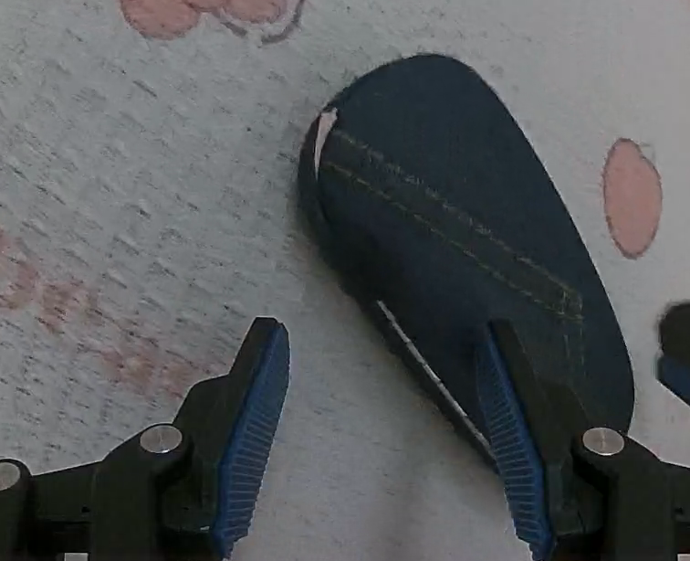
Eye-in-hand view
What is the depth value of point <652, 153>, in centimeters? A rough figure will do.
24 cm.
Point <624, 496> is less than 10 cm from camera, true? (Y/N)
Y.
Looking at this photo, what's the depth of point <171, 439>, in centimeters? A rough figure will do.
8 cm.
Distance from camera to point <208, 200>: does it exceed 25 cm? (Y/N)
N.
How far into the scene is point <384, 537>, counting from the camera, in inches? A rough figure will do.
6 in.
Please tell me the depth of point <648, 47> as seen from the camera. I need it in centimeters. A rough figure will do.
23 cm.
